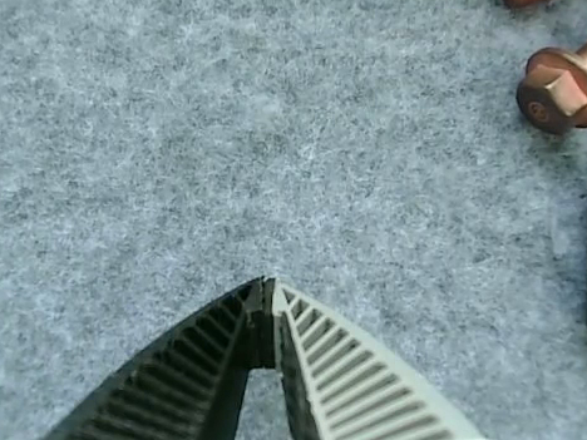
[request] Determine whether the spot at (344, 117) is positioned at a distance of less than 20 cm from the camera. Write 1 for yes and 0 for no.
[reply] 1
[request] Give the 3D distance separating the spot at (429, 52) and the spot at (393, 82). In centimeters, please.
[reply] ~1.1 cm
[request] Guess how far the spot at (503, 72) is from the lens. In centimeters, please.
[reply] ~13.4 cm
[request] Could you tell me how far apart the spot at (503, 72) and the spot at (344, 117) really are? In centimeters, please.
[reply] ~3.9 cm
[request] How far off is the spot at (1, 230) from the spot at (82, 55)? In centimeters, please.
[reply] ~4.6 cm
